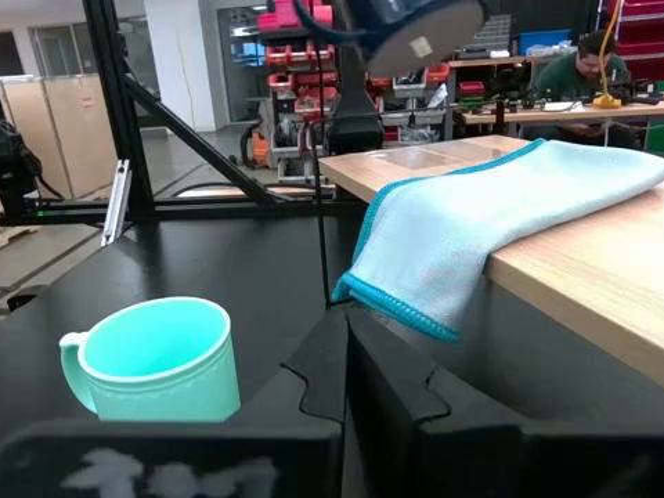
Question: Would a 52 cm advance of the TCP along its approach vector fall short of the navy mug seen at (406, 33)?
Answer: No.

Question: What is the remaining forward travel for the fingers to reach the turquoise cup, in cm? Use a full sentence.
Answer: Moving straight along its axis, the tool tip reaches the level of the turquoise cup after 16.1 cm.

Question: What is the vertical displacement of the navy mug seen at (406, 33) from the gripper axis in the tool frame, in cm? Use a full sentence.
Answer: In the eye-in-hand camera, the up/down gap between the gripper's aim and the navy mug seen at (406, 33) is 8.5 cm up.

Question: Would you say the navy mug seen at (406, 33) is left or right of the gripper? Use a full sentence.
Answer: The navy mug seen at (406, 33) lies to the gripper's right.

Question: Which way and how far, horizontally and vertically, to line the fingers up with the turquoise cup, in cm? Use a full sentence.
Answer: In the wrist camera view, aligning the jaws with the turquoise cup takes a move of 10.3 cm left and 10.2 cm down.

